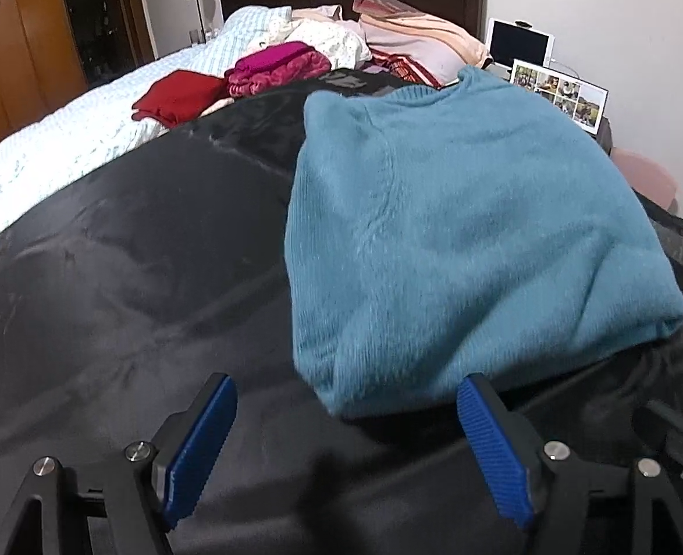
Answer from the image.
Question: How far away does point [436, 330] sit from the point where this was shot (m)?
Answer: approx. 0.138 meters

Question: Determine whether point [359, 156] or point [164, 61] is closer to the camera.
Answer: point [359, 156]

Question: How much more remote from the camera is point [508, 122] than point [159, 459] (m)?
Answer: approx. 0.160 meters

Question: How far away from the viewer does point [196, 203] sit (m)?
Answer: approx. 0.296 meters

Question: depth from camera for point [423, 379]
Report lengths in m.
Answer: approx. 0.138 meters

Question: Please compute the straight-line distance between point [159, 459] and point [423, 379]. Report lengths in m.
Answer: approx. 0.104 meters

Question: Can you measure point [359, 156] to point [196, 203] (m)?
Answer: approx. 0.168 meters

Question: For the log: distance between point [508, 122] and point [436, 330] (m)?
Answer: approx. 0.185 meters

